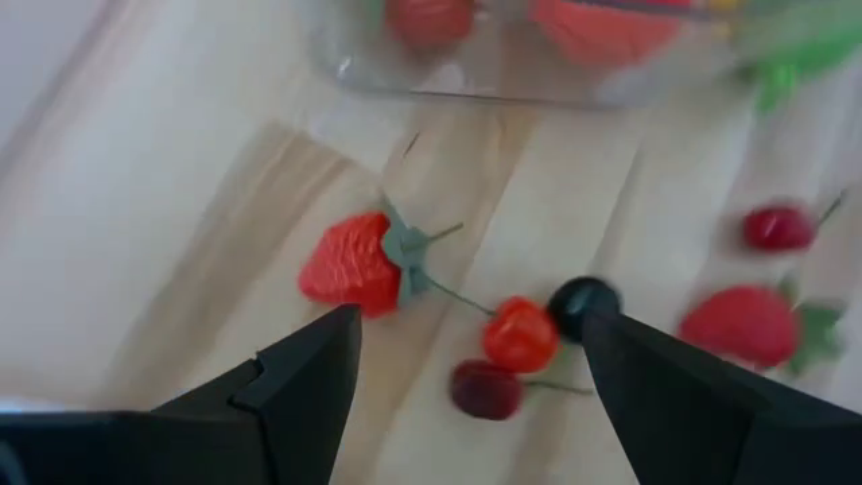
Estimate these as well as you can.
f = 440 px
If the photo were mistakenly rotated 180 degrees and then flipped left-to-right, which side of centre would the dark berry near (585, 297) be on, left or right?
Right
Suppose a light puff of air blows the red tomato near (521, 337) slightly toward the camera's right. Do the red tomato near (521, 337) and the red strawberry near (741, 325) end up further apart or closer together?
Closer together
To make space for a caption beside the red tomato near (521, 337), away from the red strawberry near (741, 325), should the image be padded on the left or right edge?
Left
